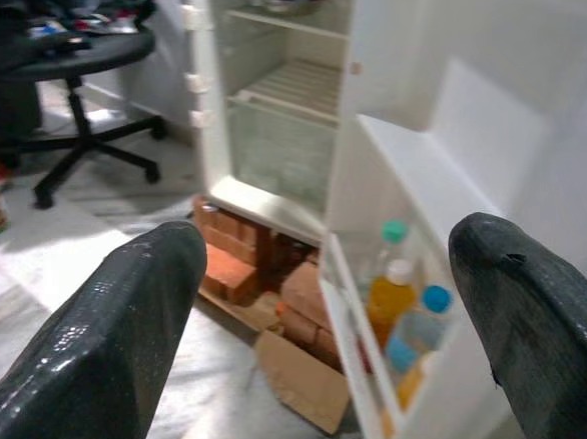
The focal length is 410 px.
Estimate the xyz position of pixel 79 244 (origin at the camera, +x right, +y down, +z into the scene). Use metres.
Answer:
(-0.591, 0.070, 1.134)

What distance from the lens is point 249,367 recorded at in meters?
0.889

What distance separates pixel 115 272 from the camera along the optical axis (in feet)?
0.226

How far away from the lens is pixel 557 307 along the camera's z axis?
0.203ft

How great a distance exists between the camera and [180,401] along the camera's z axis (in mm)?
834

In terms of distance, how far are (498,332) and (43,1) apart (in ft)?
4.277

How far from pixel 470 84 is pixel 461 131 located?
47mm

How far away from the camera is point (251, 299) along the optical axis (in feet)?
3.324

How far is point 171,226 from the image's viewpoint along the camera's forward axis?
91mm

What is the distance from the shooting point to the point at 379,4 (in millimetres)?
452

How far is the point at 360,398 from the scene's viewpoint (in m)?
0.543

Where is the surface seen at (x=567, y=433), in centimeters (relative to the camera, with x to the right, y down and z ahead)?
(4.3, 3.4, 6.2)

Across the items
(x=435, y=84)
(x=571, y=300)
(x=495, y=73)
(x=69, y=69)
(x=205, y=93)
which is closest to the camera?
(x=571, y=300)

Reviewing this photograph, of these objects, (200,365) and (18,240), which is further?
(18,240)

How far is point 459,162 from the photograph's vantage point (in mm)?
422

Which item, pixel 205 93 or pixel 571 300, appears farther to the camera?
pixel 205 93

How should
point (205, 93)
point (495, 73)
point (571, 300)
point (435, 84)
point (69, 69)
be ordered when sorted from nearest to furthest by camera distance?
point (571, 300) → point (495, 73) → point (435, 84) → point (205, 93) → point (69, 69)

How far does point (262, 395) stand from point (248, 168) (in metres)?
0.506

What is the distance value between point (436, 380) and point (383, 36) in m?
0.375

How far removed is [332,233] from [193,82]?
0.416 metres

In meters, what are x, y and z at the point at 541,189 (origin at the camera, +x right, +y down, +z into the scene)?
(0.141, -0.017, 0.227)

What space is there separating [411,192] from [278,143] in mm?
531

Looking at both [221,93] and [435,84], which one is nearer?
[435,84]
